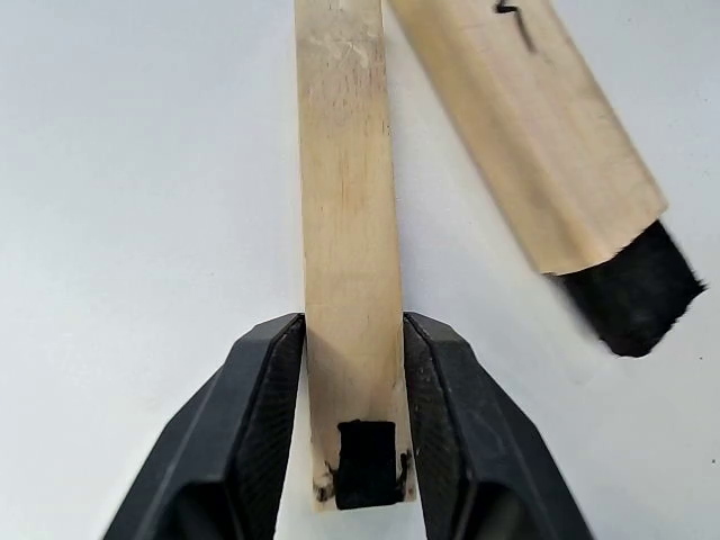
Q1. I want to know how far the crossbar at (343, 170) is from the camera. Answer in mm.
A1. 100mm

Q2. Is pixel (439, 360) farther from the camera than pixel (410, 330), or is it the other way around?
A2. pixel (410, 330)

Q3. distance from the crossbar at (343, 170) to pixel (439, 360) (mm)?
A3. 62mm

